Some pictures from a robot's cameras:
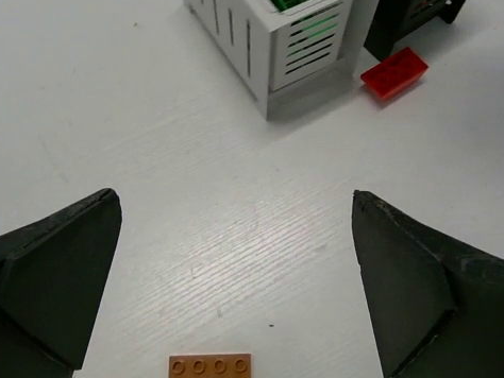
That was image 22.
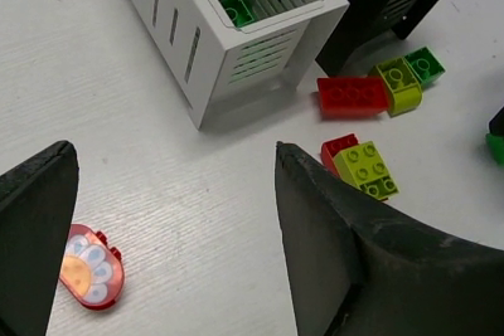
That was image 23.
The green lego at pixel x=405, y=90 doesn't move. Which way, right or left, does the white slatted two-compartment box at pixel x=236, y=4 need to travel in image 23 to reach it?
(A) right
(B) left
A
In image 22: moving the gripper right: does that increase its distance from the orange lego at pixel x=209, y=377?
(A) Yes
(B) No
A
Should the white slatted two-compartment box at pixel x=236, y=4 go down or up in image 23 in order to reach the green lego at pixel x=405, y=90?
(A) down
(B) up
A
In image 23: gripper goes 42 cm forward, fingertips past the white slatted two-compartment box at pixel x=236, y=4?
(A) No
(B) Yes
B
